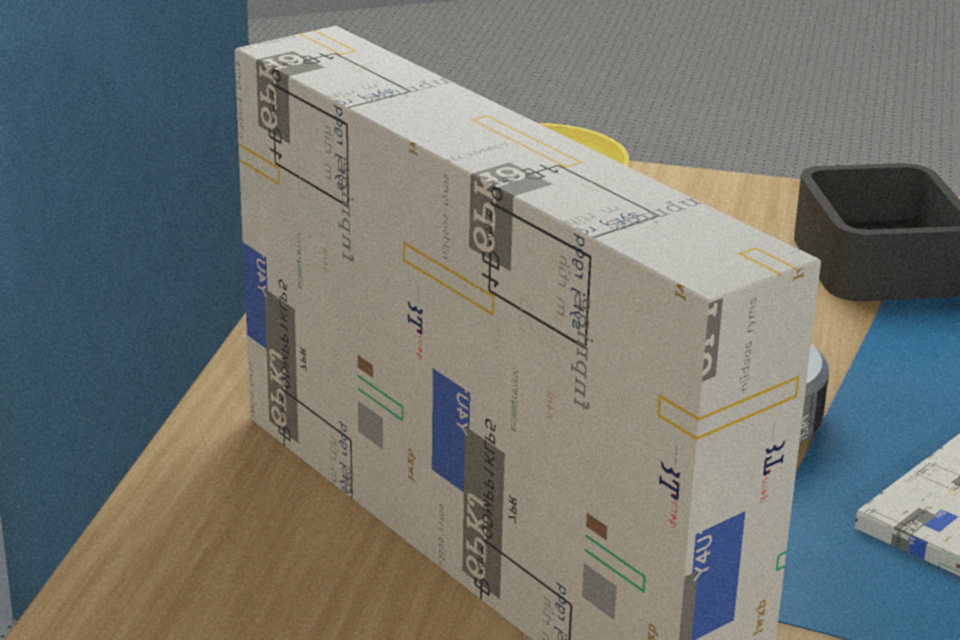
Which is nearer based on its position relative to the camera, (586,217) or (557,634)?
(586,217)

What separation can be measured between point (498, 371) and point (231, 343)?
0.989ft

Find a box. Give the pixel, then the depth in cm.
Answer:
[519, 348], 74.9 cm

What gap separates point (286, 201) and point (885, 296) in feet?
1.304

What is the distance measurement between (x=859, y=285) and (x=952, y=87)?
308.8 centimetres

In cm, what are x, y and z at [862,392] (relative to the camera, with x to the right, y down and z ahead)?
(20.4, 3.9, 99.5)

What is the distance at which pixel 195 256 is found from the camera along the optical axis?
8.827 feet

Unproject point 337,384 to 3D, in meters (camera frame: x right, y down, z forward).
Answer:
(-0.067, 0.030, 0.875)

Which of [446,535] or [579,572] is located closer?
[579,572]

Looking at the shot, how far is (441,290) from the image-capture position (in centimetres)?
78.2

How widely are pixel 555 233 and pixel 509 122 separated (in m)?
0.098

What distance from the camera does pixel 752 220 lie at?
118.8cm

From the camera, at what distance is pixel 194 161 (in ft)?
8.655

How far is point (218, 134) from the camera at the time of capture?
8.931 feet

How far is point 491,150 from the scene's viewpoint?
0.763 m

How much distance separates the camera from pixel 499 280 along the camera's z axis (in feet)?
2.449

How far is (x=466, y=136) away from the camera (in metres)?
0.776

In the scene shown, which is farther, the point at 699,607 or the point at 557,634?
the point at 557,634
